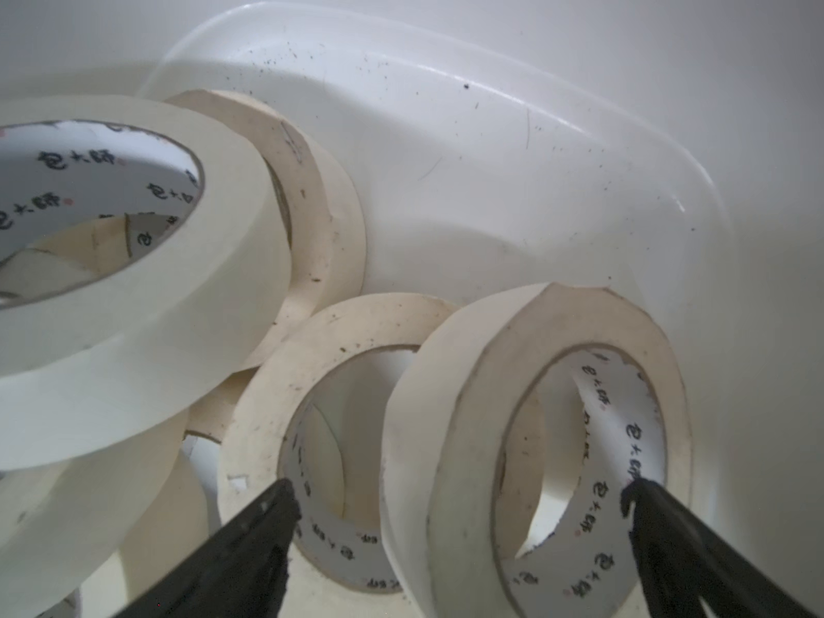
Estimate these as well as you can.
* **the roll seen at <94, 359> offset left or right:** Left: 8 centimeters.
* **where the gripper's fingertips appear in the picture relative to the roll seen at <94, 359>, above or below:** Below.
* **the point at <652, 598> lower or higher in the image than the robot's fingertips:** Lower.
